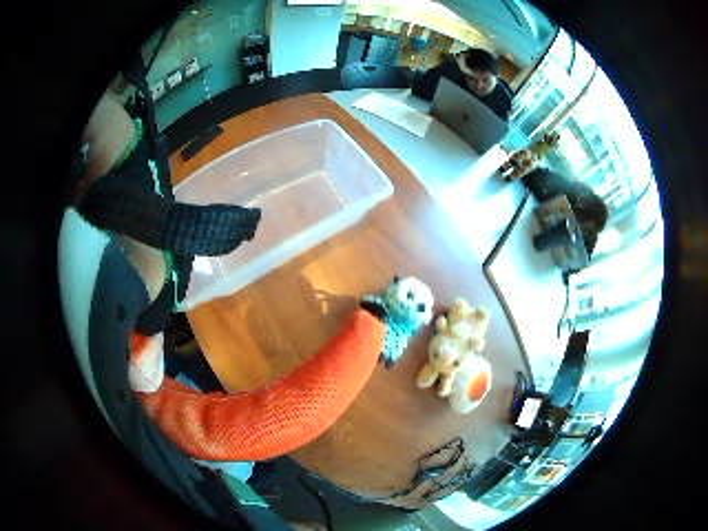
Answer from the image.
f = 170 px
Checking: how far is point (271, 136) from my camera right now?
Roughly 223 mm from the viewpoint.
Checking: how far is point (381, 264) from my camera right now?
Roughly 317 mm from the viewpoint.
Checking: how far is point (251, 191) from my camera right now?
Roughly 288 mm from the viewpoint.
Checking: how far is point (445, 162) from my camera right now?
Roughly 459 mm from the viewpoint.
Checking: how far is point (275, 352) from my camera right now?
Roughly 238 mm from the viewpoint.
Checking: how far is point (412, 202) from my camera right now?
Roughly 377 mm from the viewpoint.
